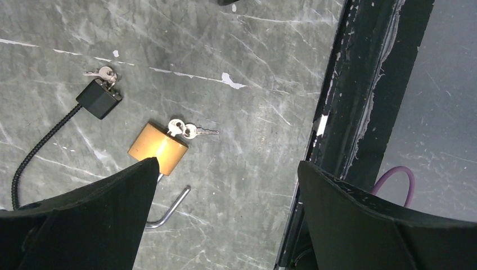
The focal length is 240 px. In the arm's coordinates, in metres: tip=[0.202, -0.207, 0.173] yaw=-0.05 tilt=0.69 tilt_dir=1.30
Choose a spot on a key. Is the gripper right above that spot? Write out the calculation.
Key: pixel (193, 130)
Going straight down, the gripper lands at: (210, 122)
Offset right in the image ≈ -0.023 m
Offset up in the image ≈ -0.009 m
Image right, in the arm's axes = (cos(yaw), sin(yaw)) = (cos(-0.05), sin(-0.05)) = (0.999, -0.050)
Image up, in the arm's axes = (-sin(yaw), cos(yaw)) = (0.050, 0.999)
Move = offset right * image right + offset up * image up = -0.023 * (0.999, -0.050) + (-0.009) * (0.050, 0.999) = (-0.023, -0.008) m
Target = tip + move = (0.202, -0.207) + (-0.023, -0.008) = (0.179, -0.215) m
Length of the move = sqrt((-0.023)^2 + (-0.008)^2) = 0.024 m
Lined up (within 0.02 m)? 0.024 >= 0.02, so no
